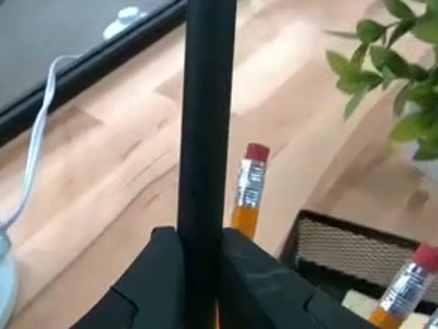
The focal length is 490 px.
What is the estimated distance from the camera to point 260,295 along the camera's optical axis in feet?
0.248

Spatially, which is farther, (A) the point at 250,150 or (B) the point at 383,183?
(B) the point at 383,183

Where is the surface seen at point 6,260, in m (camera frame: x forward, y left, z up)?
(0.283, 0.131, -0.059)

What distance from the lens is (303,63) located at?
17.35 inches

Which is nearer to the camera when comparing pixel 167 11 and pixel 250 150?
pixel 250 150

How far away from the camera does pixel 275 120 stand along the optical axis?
38.5cm

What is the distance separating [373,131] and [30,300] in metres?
0.264

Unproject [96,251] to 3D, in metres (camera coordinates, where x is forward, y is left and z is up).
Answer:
(0.298, 0.078, -0.055)

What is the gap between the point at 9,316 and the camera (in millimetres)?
264

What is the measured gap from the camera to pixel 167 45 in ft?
1.553

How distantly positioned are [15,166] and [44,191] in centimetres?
3.8

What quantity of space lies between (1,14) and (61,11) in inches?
11.99

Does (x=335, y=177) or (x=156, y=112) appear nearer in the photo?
(x=335, y=177)

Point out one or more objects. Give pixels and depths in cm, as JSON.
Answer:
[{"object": "thin black pen", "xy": [207, 87], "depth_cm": 9.3}]

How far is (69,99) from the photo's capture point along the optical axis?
410 mm

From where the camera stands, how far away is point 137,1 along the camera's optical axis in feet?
7.341

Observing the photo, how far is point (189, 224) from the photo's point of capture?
3.85 inches

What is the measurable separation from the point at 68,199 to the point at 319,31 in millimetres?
289
